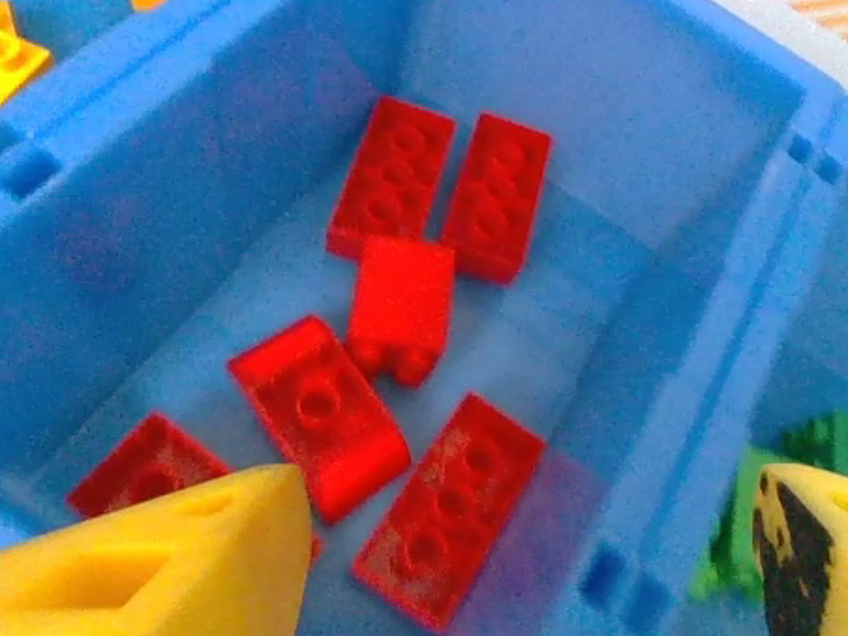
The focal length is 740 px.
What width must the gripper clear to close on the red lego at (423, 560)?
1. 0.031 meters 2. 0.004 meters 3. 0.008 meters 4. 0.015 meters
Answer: 1. 0.031 meters
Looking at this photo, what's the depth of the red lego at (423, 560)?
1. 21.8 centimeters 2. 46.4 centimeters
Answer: 1. 21.8 centimeters
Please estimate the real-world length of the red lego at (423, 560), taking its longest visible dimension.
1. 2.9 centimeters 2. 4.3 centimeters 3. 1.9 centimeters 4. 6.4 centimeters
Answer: 4. 6.4 centimeters
